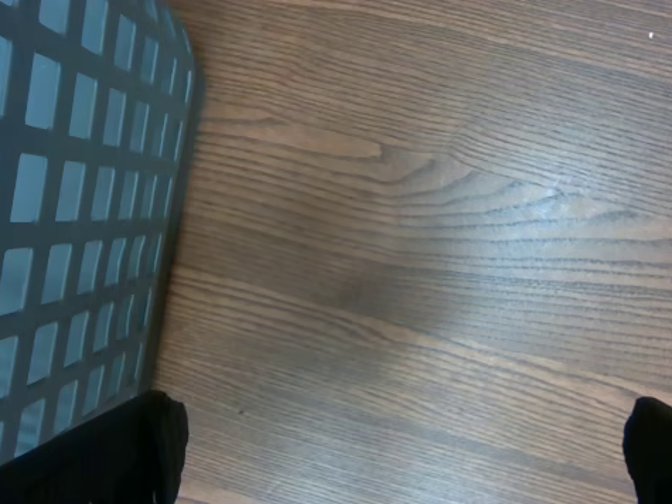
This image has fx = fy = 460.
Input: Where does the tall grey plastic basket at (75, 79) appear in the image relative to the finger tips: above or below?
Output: In the image, the tall grey plastic basket at (75, 79) is above the finger tips.
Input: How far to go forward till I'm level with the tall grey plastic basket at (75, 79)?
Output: 13.3 cm in the pointing direction.
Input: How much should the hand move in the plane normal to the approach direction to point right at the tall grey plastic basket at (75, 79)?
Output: The gripper should go 13.6 cm left and 5.5 cm up.
